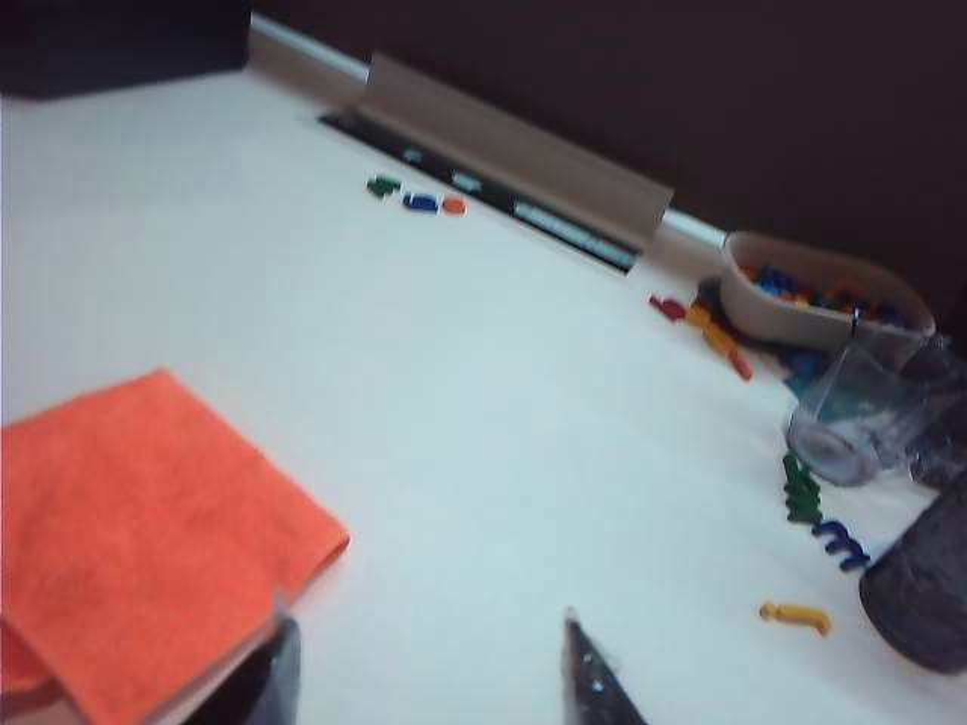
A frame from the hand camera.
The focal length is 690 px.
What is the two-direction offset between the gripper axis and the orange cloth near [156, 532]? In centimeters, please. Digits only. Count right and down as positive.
[-15, 16]

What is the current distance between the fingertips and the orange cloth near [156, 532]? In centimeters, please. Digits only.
28

